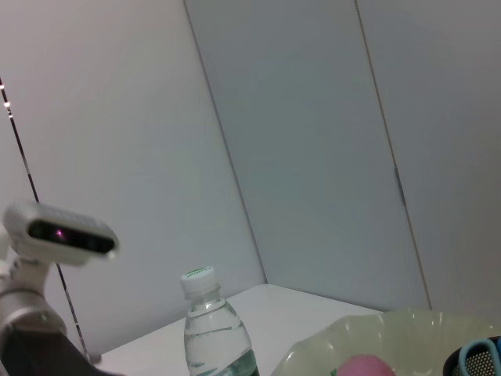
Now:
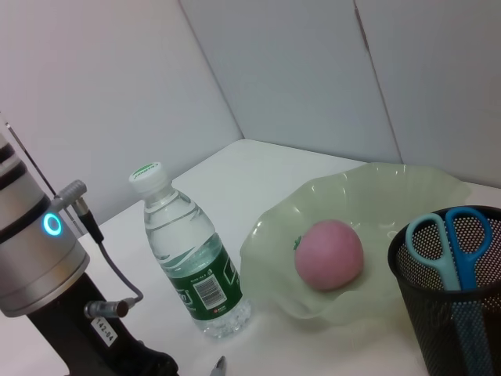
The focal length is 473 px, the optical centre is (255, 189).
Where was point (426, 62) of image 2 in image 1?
[461, 218]
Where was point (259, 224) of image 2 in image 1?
[290, 355]
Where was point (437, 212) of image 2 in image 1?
[489, 338]
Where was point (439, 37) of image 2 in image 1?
[474, 197]
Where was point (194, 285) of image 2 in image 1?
out of view
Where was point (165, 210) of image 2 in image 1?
[209, 317]
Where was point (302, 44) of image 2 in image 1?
[341, 195]
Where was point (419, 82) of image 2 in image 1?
[454, 237]
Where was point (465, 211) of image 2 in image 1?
out of view
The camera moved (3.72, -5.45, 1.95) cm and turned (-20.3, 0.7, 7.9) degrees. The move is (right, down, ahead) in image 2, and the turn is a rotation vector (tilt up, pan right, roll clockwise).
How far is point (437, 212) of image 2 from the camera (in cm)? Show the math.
Same point in image 1: (489, 338)
Lens distortion: small
With the camera's turn undone = (489, 338) rotated by (20.3, -0.7, -7.9) degrees = (480, 134)
Disparity in y = 134 - 212 = -78 px
Pixels from centre = 134 - 189 = -55 px
Depth = (focal length * move down - pixels from centre * move ahead) / disparity = (473 * (-5.45) - (-55) * 1.95) / (-78) = (-2577.85 - (-107.25)) / (-78) = -2470.6 / (-78) = 31.7 cm
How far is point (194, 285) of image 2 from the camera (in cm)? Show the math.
Same point in image 1: out of view, so can't triangulate
Estimated depth: about 42.6 cm
